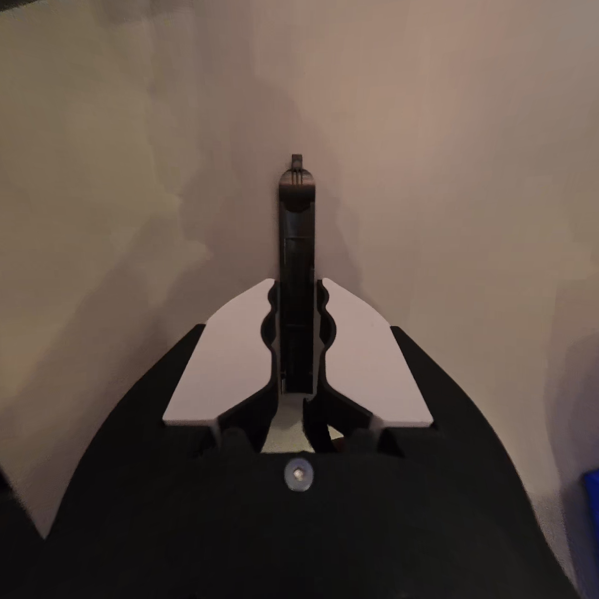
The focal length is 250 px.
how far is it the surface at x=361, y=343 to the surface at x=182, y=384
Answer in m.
0.057 m.
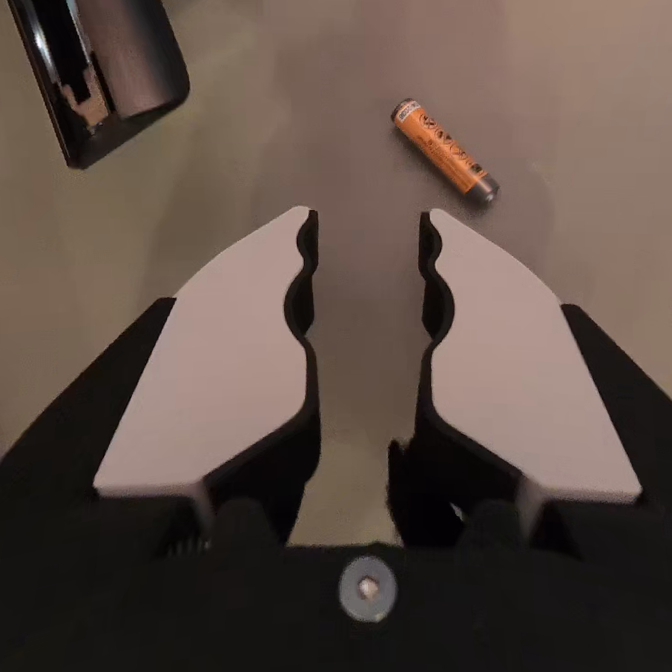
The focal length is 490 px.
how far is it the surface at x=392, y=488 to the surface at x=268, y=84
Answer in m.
0.160 m.
